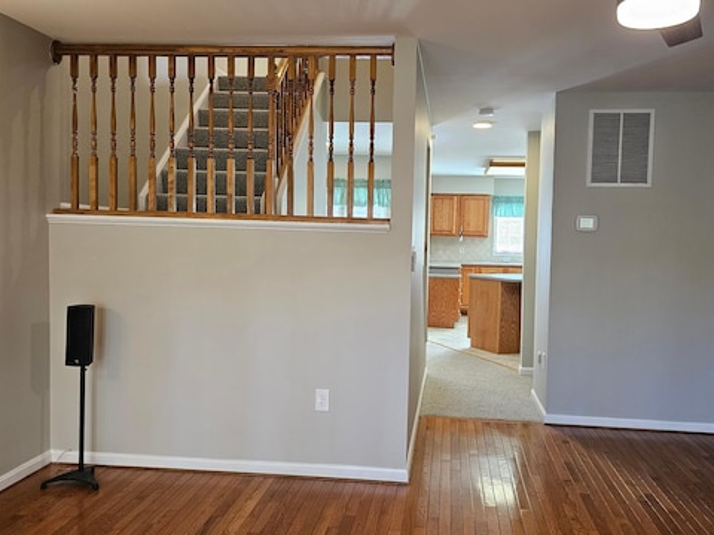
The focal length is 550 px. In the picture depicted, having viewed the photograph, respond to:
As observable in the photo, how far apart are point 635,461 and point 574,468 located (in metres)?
0.41

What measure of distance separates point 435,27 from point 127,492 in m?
2.70

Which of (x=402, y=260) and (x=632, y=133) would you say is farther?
(x=632, y=133)

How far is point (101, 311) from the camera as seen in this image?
9.93 feet

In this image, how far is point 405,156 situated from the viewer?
2.78 meters

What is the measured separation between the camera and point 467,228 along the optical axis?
9187mm

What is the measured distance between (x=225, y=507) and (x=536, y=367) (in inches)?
105

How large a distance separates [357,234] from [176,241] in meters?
0.97

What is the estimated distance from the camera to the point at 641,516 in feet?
8.12

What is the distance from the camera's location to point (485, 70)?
323 cm

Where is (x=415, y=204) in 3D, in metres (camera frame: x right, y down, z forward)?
(0.33, -0.36, 3.08)

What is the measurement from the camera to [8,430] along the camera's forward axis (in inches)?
110

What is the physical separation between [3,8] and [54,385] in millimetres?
1882

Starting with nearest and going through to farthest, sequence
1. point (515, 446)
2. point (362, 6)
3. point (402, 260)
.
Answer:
1. point (362, 6)
2. point (402, 260)
3. point (515, 446)

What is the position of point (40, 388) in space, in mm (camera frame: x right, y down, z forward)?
(-1679, 646, 3012)

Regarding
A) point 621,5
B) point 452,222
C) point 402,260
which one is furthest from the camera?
point 452,222

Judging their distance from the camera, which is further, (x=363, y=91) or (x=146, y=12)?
(x=363, y=91)

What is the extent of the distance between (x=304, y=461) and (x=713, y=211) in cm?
305

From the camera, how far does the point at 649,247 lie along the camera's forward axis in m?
3.60

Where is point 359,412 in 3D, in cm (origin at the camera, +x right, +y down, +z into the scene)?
(1, 77, 290)

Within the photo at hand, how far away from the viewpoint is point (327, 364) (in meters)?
2.91

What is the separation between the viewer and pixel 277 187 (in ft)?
10.9

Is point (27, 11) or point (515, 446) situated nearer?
point (27, 11)
